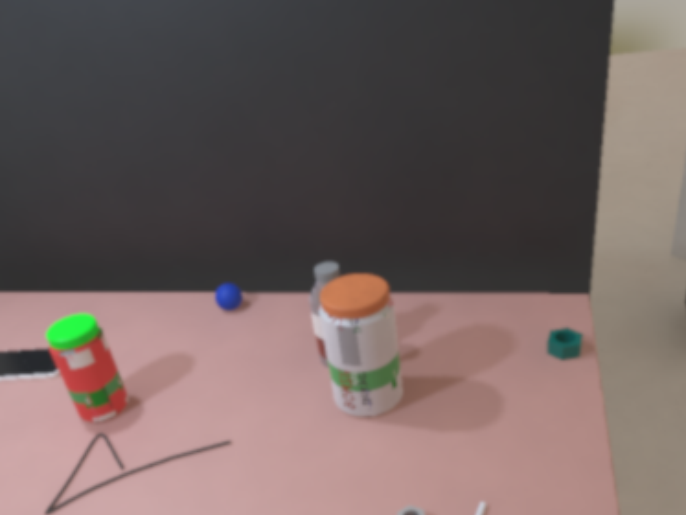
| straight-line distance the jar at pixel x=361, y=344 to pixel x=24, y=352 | 58cm |
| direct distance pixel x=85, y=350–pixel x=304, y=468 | 30cm |
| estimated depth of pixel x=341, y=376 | 75cm |
